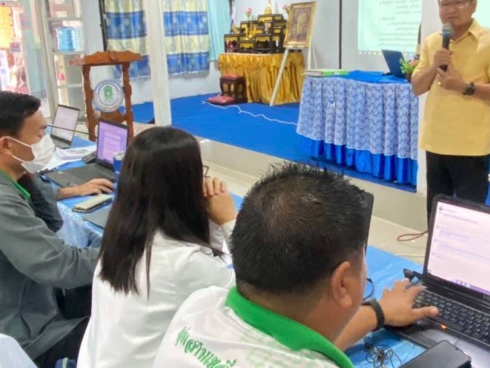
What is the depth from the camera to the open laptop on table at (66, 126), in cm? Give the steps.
Edge pixels: (70, 106), (60, 147)
True size parallel to the image plane ≈ 28.3 cm
Size in pixels = √((70 - 60)² + (147 - 106)²) = 42 px
Focal length ≈ 510 px
Depth = focal length × true size / size in pixels = 510 × 28.3 / 42 = 343.6 cm
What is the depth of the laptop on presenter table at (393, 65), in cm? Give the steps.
Edge pixels: (393, 50), (394, 76)
True size parallel to the image plane ≈ 21.6 cm
Size in pixels = √((394 - 393)² + (76 - 50)²) = 26 px
Depth = focal length × true size / size in pixels = 510 × 21.6 / 26 = 423.7 cm
